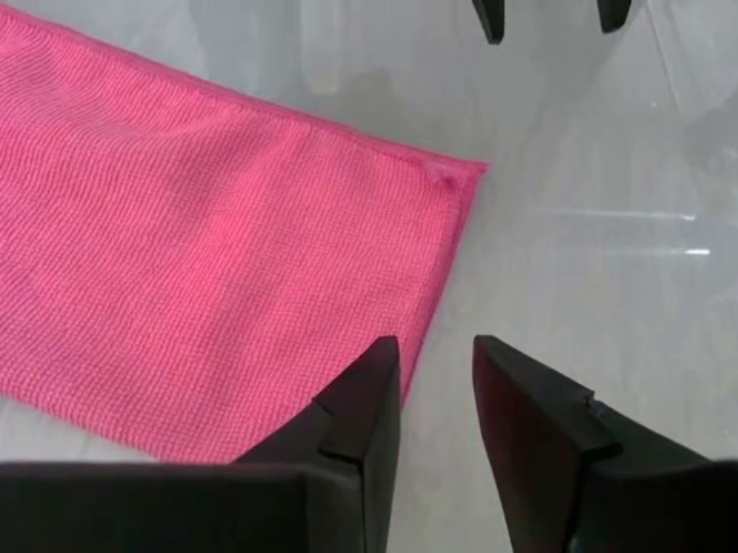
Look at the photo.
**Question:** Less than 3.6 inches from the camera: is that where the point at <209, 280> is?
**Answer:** No

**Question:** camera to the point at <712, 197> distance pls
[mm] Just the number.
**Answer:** 220

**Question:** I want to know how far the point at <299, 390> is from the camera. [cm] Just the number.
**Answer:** 15.4

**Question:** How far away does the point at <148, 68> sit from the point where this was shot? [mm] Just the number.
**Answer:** 208

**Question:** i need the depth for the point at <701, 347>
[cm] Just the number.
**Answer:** 18.8

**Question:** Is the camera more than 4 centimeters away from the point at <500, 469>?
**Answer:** Yes

